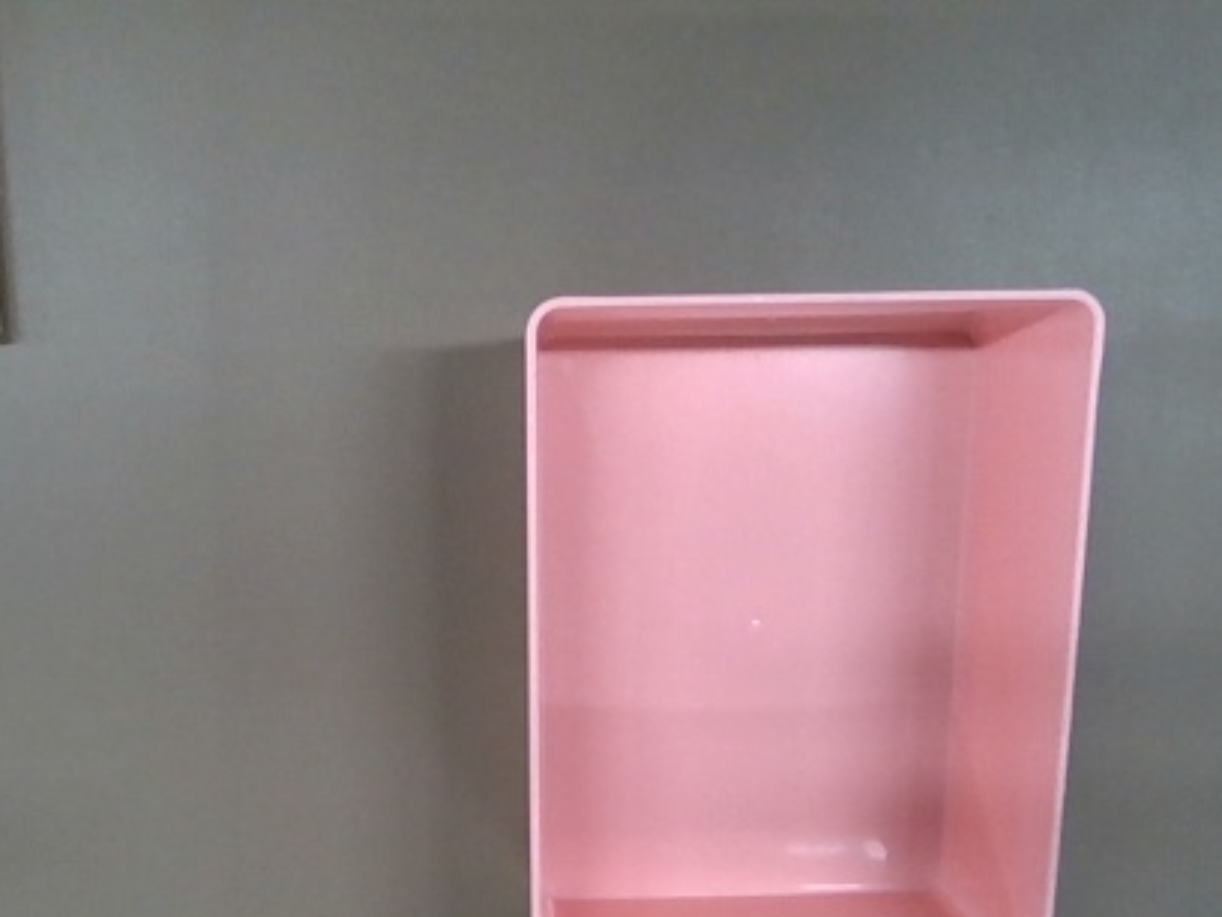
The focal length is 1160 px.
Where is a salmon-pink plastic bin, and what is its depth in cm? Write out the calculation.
Position in the image: (810, 504)
Endpoints: (532, 652), (1074, 648)
Span in the image = √((1074 − 532)² + (652 − 648)²) = 542 px
Physical span ≈ 25.5 cm
Depth = focal length × physical span ÷ span in the image = 1160 × 25.5 ÷ 542 = 54.6 cm
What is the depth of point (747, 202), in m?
0.561
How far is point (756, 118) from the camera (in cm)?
55.4
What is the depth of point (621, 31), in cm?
54.6
